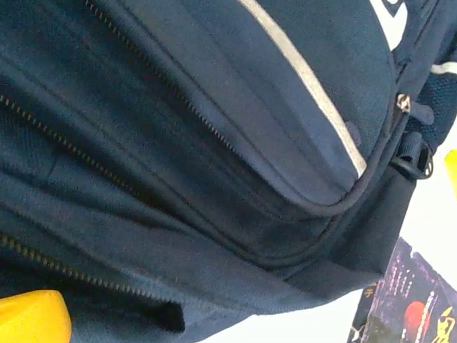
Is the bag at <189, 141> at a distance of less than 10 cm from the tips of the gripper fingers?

Yes

